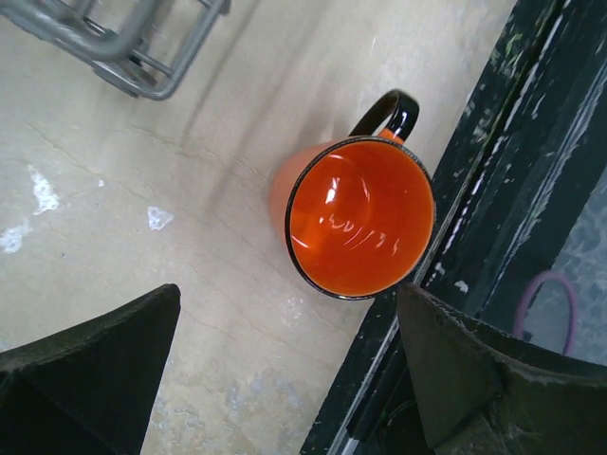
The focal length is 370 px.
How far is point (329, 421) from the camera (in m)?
0.323
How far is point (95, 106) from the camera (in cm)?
23.3
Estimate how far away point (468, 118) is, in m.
0.299
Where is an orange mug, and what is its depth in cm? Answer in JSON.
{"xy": [353, 201], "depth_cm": 27.8}
